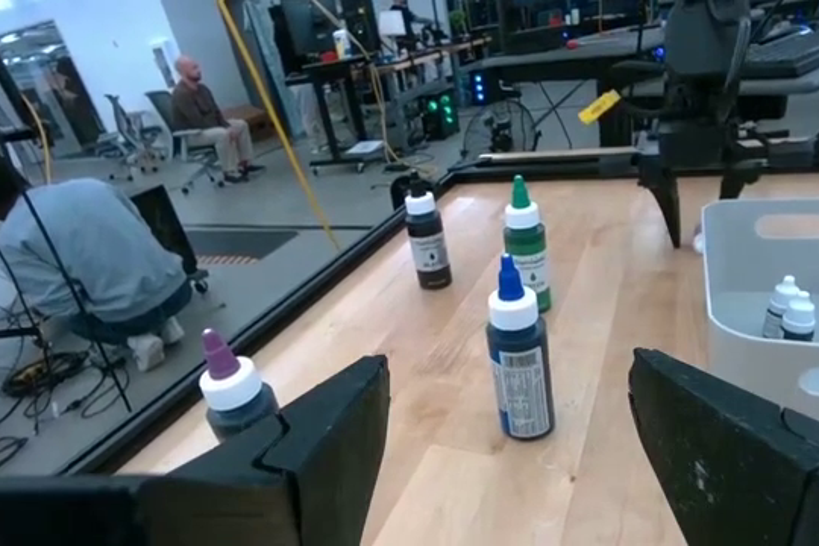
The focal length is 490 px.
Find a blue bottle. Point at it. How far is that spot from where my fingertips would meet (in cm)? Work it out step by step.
Where the fingertips would meet: pixel (506, 364), depth: about 11.0 cm
Blue bottle: pixel (514, 328), depth: about 27.1 cm
Forward = object depth - fingertip depth = 27.1 - 11.0 = 16.1 cm
Right of the fingertips: about 2.0 cm
Down from the fingertips: about 0.8 cm
Distance = sqrt(forward^2 + right^2 + down^2) = sqrt(16.1^2 + 2.0^2 + 0.8^2) = 16.2 cm
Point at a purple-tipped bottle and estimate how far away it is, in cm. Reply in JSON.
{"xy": [238, 395], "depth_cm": 24.9}
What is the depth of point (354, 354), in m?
0.424
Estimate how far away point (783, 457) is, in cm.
6.2
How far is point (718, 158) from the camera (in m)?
0.407
